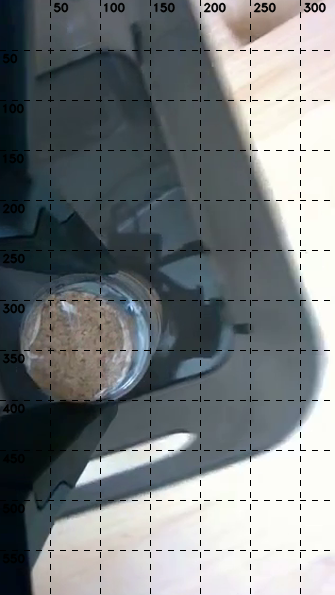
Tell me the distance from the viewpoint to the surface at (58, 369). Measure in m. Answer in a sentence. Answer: It's roughly 0.089 meters from the lens.
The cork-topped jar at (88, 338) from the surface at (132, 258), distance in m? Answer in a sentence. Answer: They're about 0.087 meters apart.
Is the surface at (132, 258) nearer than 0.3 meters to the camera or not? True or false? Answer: True
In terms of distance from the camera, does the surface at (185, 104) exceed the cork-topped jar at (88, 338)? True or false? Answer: True
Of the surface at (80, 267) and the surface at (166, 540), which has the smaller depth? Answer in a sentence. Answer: It's the surface at (80, 267).
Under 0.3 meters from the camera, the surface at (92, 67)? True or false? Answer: True
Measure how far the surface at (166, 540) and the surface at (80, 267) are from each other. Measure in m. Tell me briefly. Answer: Around 0.144 meters, point to point.
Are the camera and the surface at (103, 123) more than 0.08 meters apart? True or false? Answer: True
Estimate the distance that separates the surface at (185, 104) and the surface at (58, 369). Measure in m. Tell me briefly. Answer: roughly 0.150 meters
